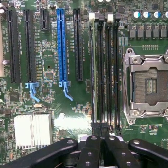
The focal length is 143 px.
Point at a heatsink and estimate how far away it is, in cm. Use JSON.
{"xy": [33, 130], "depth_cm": 18.2}
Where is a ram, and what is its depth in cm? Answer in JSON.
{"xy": [93, 67], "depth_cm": 18.7}
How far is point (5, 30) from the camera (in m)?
0.182
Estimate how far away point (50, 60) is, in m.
0.187
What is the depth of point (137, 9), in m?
0.187
